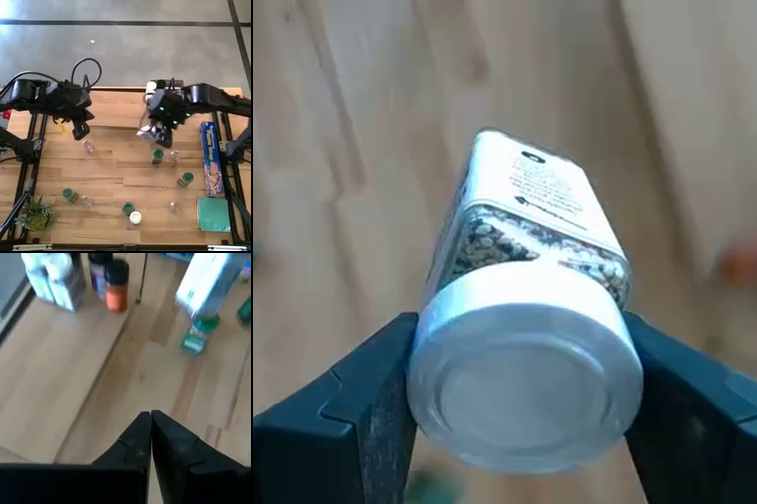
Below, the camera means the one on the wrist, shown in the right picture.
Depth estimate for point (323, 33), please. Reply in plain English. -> 15.9 inches, roughly.
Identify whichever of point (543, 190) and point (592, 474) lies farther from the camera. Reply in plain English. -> Point (592, 474) is deeper.
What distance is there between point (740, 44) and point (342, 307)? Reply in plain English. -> Looks like 14.6 inches.
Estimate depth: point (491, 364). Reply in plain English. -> 3.1 inches, roughly.
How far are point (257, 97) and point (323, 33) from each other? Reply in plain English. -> It's about 3.4 inches.
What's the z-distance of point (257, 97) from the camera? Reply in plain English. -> 15.9 inches, roughly.
